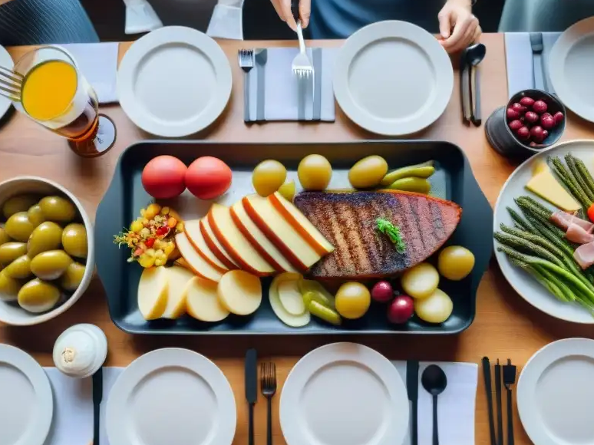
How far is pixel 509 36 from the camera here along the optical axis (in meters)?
1.42

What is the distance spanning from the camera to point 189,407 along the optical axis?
129cm

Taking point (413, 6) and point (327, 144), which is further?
point (413, 6)

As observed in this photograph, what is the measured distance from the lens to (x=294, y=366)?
1.29 metres

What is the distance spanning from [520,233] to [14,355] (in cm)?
137

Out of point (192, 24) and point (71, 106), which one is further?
point (192, 24)

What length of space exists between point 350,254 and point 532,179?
54 centimetres

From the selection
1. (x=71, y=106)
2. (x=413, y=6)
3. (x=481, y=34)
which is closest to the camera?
(x=71, y=106)

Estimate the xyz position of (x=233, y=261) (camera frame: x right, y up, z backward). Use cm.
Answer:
(-16, -10, -125)

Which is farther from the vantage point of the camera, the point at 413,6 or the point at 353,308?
the point at 413,6

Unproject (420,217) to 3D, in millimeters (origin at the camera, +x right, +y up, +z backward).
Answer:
(324, 13, -1280)

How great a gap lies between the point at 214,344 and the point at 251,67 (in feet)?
2.60

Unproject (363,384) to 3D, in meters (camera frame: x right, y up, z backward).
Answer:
(0.18, -0.43, -1.29)

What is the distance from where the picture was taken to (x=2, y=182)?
125cm

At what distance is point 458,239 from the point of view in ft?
4.25

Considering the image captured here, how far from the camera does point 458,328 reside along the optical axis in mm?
1227

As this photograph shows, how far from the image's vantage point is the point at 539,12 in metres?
1.58

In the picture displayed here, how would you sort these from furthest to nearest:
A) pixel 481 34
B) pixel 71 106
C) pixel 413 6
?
pixel 413 6 > pixel 481 34 > pixel 71 106

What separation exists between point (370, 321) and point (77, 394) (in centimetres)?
81

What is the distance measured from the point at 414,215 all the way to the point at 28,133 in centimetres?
112

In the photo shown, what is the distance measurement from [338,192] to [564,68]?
0.76 meters

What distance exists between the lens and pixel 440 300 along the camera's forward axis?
1255mm

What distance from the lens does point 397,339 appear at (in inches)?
52.1
